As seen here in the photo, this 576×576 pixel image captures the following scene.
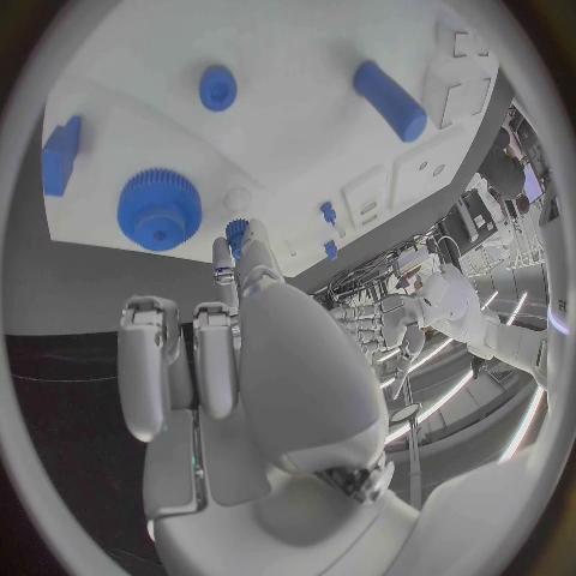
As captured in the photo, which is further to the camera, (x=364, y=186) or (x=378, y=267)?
(x=378, y=267)

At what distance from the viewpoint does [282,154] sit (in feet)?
0.31

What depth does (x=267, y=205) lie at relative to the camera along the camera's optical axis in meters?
0.14

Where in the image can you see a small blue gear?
[235, 229]

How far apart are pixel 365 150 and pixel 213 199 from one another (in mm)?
133

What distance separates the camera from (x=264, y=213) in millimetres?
148

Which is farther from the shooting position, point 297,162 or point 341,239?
point 341,239

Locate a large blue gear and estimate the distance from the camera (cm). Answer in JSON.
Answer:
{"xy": [157, 210], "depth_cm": 7.7}

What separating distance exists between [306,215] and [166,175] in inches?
5.62

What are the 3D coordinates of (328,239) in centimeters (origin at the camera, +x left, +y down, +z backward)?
(-7.5, -6.4, -25.4)

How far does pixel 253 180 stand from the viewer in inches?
4.34

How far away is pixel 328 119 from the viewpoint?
7.8 cm

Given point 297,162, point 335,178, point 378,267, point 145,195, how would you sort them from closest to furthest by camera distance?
point 145,195
point 297,162
point 335,178
point 378,267

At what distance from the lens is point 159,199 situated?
0.249 ft

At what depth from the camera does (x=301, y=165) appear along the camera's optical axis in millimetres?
108

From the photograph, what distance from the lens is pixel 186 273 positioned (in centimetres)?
18.5

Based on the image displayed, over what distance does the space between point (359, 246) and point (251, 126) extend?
1.156 feet

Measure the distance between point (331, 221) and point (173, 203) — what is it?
0.15m

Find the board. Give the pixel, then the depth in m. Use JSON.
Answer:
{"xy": [301, 157], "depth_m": 0.103}

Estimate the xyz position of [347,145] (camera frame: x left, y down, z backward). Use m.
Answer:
(-0.051, -0.090, -0.102)
